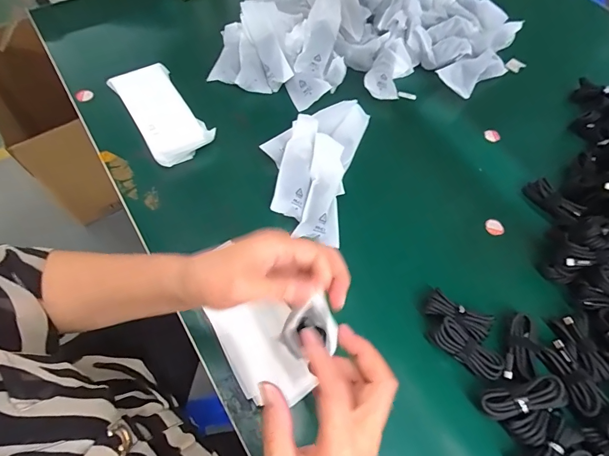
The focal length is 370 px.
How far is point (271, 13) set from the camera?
0.619 m

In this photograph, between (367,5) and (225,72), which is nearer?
(225,72)

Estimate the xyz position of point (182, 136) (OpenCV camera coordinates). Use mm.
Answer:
(-169, -127, 515)

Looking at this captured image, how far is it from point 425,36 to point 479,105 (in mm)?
150

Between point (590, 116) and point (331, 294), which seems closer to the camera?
point (331, 294)

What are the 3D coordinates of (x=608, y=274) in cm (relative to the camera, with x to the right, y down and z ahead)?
(34.8, 5.3, 42.5)

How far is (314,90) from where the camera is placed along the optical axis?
1.921 ft

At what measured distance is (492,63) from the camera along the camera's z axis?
643mm

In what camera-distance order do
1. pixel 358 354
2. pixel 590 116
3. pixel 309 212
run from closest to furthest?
pixel 358 354, pixel 309 212, pixel 590 116

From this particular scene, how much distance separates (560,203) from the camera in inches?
19.60

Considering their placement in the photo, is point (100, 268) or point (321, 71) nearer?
point (100, 268)

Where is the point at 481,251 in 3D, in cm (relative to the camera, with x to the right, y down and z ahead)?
(24.8, 3.3, 52.0)

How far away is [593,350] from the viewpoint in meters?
0.409

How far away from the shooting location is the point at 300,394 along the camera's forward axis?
38.8 cm

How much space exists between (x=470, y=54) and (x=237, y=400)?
65.4 cm

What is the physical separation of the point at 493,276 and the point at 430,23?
475mm

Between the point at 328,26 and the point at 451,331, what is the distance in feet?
1.623

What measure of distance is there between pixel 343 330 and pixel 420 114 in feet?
1.497

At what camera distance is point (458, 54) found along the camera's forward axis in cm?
64.0

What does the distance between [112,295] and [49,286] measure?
2.62 inches

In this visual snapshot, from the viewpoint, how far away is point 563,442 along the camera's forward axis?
14.20 inches

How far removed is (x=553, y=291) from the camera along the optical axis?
0.475 meters

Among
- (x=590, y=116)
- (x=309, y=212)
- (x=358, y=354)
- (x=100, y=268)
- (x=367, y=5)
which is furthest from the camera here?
(x=367, y=5)
